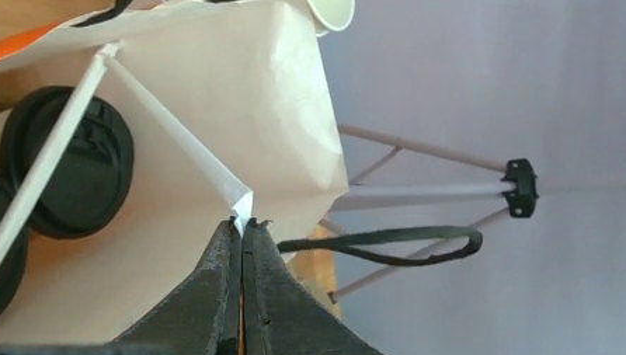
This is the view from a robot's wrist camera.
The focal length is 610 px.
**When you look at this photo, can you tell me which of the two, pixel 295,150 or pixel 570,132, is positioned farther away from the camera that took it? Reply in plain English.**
Of the pair pixel 295,150 and pixel 570,132, the one farther out is pixel 570,132.

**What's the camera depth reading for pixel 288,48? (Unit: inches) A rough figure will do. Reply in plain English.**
As far as I can tell, pixel 288,48 is 13 inches from the camera.

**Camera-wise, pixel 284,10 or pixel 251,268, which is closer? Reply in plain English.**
Depth-wise, of pixel 284,10 and pixel 251,268, the nearer is pixel 251,268.

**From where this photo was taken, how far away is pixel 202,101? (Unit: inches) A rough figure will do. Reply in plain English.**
The camera is separated from pixel 202,101 by 14 inches.

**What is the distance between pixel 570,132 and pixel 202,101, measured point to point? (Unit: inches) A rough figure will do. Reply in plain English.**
The real-world distance between pixel 570,132 and pixel 202,101 is approximately 23 inches.

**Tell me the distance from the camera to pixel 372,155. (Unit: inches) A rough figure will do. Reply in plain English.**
The camera sees pixel 372,155 at a depth of 35 inches.

